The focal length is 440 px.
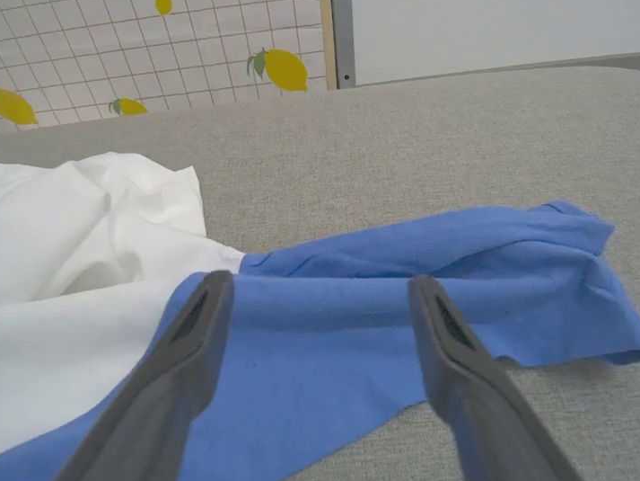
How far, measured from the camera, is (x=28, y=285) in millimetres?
198

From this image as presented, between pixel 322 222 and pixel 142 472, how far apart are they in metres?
0.20

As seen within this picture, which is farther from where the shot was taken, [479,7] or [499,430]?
[479,7]

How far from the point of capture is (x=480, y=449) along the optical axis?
0.220 feet

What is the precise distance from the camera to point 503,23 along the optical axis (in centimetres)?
101.5

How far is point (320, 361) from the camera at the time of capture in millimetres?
191

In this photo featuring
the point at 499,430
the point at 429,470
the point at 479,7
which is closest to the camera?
the point at 499,430

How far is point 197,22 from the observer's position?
0.83 meters

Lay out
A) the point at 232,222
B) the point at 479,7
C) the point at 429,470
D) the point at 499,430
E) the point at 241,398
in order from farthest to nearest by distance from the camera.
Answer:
the point at 479,7, the point at 232,222, the point at 241,398, the point at 429,470, the point at 499,430

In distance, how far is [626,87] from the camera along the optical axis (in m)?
0.38

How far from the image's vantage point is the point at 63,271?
8.11 inches

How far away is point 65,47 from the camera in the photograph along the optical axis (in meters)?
0.84

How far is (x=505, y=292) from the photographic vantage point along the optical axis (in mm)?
179

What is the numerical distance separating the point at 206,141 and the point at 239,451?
0.831 ft

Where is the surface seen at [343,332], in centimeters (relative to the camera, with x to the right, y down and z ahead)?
(1.0, 4.1, 19.6)

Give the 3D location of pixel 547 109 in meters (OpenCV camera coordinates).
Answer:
(0.179, -0.103, 0.352)

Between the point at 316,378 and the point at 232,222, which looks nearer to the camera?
the point at 316,378

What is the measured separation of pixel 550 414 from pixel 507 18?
1.06 meters

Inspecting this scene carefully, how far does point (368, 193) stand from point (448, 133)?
0.317 ft

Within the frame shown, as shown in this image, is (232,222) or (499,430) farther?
(232,222)

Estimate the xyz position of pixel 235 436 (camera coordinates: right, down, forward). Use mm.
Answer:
(-33, 77, 171)

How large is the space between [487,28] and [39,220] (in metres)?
1.08

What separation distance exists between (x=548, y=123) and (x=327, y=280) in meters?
0.24
